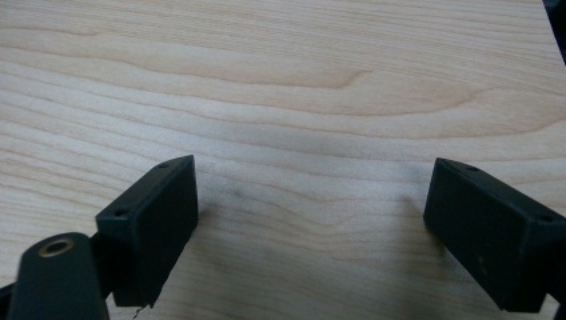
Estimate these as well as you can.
<question>Estimate, in the real 3D scene, the distance from the point at (x=371, y=236) to the point at (x=482, y=263).</question>
<answer>0.035 meters</answer>
<question>Ranking the point at (x=326, y=292) and the point at (x=482, y=263) by distance from the camera, which comes out farther?</question>
<answer>the point at (x=326, y=292)</answer>
<question>The point at (x=422, y=14) from the point at (x=220, y=132), distance?</question>
<answer>0.124 meters</answer>
<question>What depth does the camera see the point at (x=406, y=68) at?</question>
<answer>0.134 meters</answer>
<question>Can you tell me which is farther away, the point at (x=422, y=14) or the point at (x=220, y=132)?</question>
<answer>the point at (x=422, y=14)</answer>
